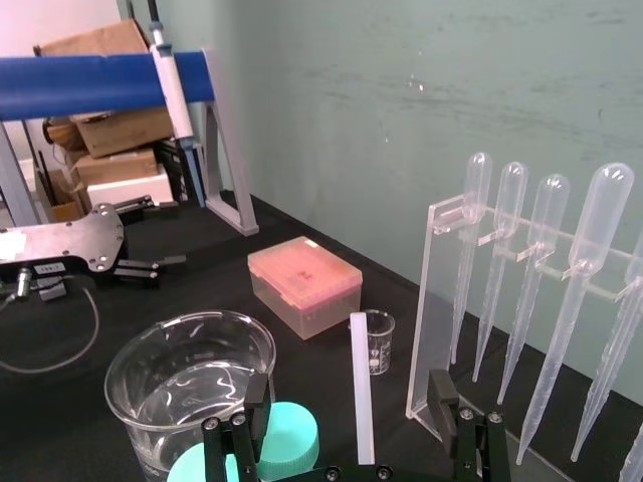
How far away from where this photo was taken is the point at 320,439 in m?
0.31

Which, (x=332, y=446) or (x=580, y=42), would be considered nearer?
(x=332, y=446)

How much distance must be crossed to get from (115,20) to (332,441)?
8.359ft

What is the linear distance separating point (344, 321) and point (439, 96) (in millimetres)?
468

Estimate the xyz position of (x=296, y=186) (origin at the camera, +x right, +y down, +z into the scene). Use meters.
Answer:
(-0.086, -0.184, 1.194)

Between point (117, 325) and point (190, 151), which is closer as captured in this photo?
point (117, 325)

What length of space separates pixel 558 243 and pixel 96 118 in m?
1.83

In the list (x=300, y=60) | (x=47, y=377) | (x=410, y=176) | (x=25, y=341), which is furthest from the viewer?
(x=300, y=60)

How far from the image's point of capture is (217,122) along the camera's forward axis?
1.979 ft

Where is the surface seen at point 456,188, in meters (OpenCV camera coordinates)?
(0.242, -0.109, 0.728)

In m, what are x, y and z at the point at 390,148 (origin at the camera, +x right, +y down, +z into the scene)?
(0.137, -0.209, 0.832)

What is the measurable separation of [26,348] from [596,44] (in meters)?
0.75

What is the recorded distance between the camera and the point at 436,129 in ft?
2.37

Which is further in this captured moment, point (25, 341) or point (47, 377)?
point (25, 341)

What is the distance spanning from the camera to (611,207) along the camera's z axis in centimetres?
16.6

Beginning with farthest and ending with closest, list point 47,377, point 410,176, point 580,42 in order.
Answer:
point 410,176
point 580,42
point 47,377

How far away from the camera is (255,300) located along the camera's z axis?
48.2 centimetres

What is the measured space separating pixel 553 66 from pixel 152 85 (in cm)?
54.5

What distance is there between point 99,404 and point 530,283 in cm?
35.9

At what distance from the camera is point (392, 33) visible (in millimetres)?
732

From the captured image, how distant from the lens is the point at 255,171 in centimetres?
138.7

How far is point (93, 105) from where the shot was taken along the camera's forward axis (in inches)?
19.45

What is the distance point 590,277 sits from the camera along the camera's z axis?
18.5 cm
